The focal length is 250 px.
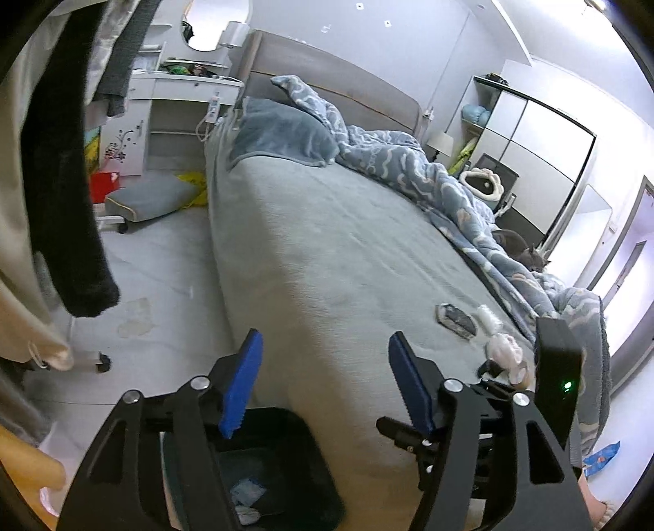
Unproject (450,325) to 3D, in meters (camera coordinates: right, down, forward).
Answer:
(0.199, 0.087, 0.357)

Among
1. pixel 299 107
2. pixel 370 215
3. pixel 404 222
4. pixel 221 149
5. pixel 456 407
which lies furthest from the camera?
pixel 299 107

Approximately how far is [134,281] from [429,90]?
2640 millimetres

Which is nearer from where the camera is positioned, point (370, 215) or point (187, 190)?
point (370, 215)

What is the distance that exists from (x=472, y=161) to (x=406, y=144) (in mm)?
1068

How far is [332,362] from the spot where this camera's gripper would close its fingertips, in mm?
183

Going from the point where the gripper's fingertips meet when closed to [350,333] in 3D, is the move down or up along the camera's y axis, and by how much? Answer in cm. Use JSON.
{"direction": "down", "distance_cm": 4.6}

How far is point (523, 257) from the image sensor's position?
0.715 metres

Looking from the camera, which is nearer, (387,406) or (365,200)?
(387,406)

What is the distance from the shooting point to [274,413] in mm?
324

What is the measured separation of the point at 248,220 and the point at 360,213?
275mm

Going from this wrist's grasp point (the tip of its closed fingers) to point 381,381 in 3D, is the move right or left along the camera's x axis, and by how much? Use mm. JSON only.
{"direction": "right", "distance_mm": 66}

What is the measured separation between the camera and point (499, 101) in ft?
5.362

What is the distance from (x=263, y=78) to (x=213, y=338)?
1.382 metres

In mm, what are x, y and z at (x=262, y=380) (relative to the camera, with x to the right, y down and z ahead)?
(-119, 208, 433)

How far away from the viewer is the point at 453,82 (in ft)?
5.838

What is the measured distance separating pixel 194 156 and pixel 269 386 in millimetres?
1571

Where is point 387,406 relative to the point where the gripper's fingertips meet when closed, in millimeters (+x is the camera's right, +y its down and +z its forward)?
(70, 116, 113)

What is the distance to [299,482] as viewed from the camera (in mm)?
356

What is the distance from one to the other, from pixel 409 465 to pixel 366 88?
201.9cm

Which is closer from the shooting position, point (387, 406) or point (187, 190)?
point (387, 406)

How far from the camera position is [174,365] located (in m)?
0.559

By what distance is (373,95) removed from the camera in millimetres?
1530

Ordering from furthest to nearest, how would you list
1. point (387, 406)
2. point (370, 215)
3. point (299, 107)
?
point (299, 107)
point (370, 215)
point (387, 406)

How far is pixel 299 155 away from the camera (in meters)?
0.841

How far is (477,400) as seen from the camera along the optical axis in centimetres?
6.4

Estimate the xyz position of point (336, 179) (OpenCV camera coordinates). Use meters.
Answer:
(0.038, -0.301, 0.793)
